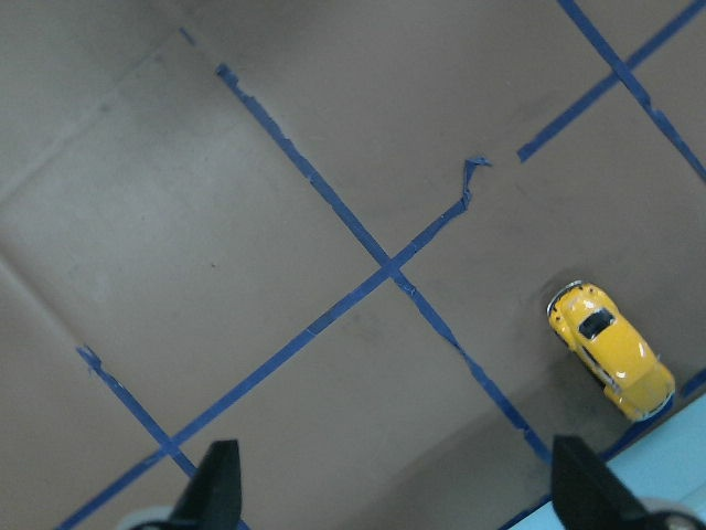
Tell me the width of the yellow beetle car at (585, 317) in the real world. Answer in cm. The yellow beetle car at (585, 317): about 4.6cm.
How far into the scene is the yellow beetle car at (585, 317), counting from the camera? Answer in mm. Maybe 388mm.
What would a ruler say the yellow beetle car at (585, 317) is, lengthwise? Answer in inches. Around 4.8in long.
